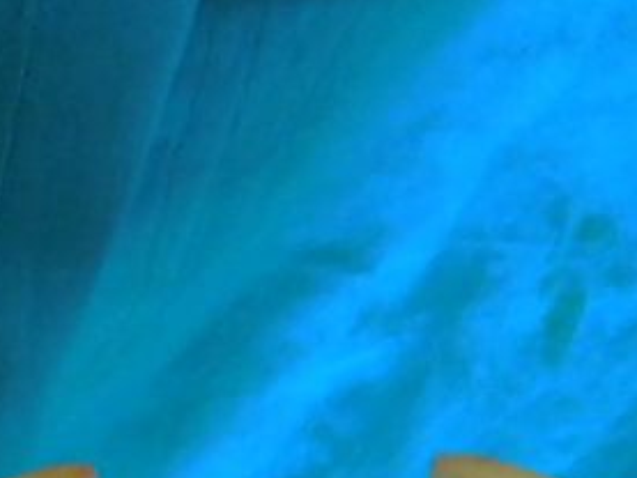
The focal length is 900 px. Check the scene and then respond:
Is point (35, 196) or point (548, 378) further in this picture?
point (548, 378)

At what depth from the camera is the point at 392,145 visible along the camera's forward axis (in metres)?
0.15

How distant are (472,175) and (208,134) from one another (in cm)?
6.3

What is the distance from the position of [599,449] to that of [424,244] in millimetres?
151

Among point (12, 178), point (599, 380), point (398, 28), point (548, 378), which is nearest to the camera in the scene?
point (12, 178)

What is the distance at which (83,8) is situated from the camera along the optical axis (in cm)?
11.1

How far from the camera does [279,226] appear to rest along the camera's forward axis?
147mm

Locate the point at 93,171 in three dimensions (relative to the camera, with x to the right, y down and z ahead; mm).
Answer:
(-30, -9, 115)

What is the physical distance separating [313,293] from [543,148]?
0.08m

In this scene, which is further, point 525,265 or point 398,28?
point 525,265

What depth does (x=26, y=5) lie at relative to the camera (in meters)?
0.11

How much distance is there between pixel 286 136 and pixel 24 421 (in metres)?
0.06

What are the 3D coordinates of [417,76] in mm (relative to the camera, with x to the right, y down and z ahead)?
(16, -26, 146)

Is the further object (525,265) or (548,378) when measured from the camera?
(548,378)

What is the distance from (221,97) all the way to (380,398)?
90 mm

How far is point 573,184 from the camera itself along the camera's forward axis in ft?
0.77

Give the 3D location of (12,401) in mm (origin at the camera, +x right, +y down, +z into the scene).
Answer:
(-42, 22, 121)

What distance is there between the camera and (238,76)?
5.14 inches

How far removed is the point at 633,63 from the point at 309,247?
107 mm

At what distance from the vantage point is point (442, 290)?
0.20 metres

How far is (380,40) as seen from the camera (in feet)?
0.45

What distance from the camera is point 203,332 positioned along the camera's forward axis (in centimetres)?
15.1

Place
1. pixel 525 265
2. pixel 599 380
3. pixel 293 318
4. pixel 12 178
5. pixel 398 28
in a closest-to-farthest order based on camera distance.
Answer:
pixel 12 178 < pixel 398 28 < pixel 293 318 < pixel 525 265 < pixel 599 380
